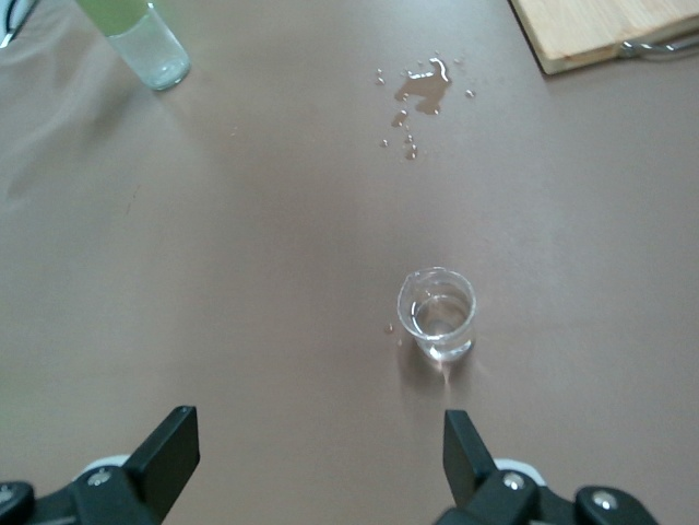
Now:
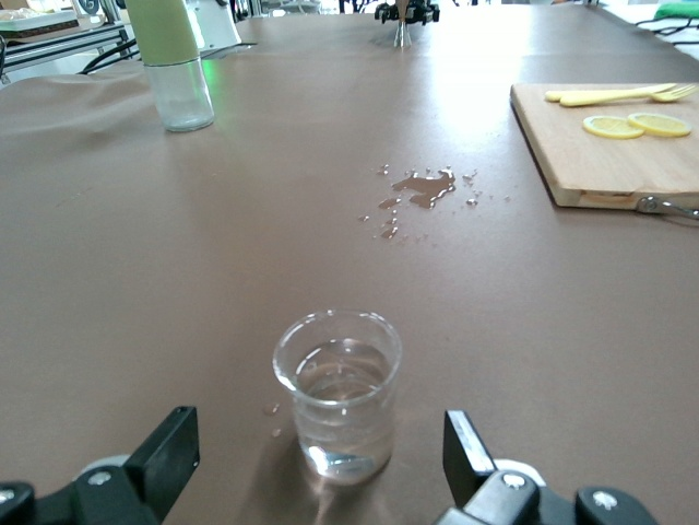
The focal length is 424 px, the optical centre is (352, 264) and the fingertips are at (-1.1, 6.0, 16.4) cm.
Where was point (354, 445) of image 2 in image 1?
[456, 344]
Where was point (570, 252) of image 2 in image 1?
[565, 125]
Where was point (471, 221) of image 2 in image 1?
[475, 117]
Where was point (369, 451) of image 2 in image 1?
[464, 342]
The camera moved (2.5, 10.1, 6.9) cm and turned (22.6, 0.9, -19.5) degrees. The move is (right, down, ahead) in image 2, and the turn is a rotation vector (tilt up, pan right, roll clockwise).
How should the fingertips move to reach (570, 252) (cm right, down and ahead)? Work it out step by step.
Same point in image 1: (565, 125)
Lens distortion: small
Corrected for the turn = (565, 125) rotated by (-22.6, -0.9, 19.5) degrees = (559, 370)
Disparity in y = 370 - 252 = 118 px
Pixels from centre = 370 - 264 = 106 px
Depth = (focal length * move down - pixels from centre * move ahead) / disparity = (424 * 10.1 - 106 * 6.9) / 118 = (4282.4 - 731.4) / 118 = 3551 / 118 = 30.1 cm
Right of the camera = (x - centre x) * depth / focal length = (570 - 352) * 30.1 / 424 = 15.5 cm
Down from the camera = (y - centre y) * depth / focal length = (252 - 264) * 30.1 / 424 = -0.9 cm
From the fingertips = (right, down, depth) - fingertips = (15.5, -0.9, 30.1) - (-1.1, 6.0, 16.4) = (16.6, -6.9, 13.7) cm
Between the fingers? no
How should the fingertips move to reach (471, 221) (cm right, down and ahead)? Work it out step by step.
Same point in image 1: (475, 117)
Lens distortion: small
Corrected for the turn = (475, 117) rotated by (-22.6, -0.9, 19.5) degrees = (476, 333)
Disparity in y = 333 - 221 = 112 px
Pixels from centre = 333 - 264 = 69 px
Depth = (focal length * move down - pixels from centre * move ahead) / disparity = (424 * 10.1 - 69 * 6.9) / 112 = (4282.4 - 476.1) / 112 = 3806.3 / 112 = 34.0 cm
Right of the camera = (x - centre x) * depth / focal length = (471 - 352) * 34.0 / 424 = 9.5 cm
Down from the camera = (y - centre y) * depth / focal length = (221 - 264) * 34.0 / 424 = -3.4 cm
From the fingertips = (right, down, depth) - fingertips = (9.5, -3.4, 34.0) - (-1.1, 6.0, 16.4) = (10.6, -9.4, 17.6) cm
Between the fingers? no
